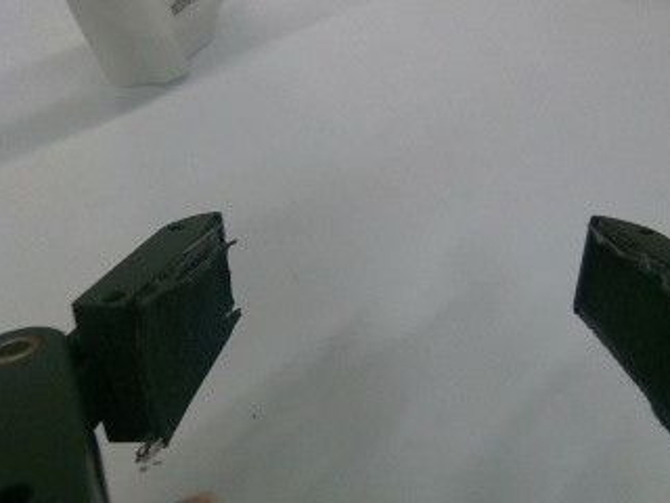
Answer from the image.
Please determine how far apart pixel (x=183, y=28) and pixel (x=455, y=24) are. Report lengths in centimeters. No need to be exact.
13

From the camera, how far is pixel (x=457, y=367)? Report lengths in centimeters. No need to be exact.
13

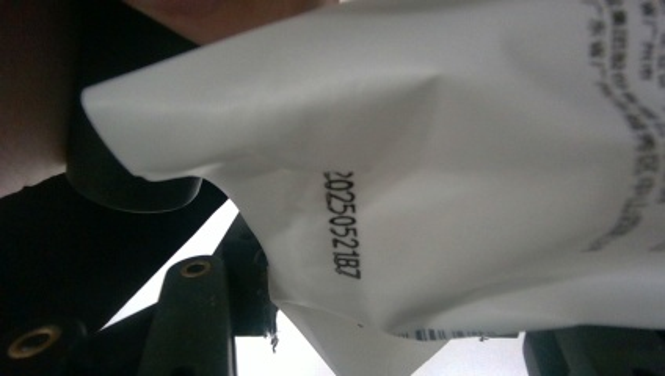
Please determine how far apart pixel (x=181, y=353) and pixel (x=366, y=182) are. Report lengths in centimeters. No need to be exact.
4

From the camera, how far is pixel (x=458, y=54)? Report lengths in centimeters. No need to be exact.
4

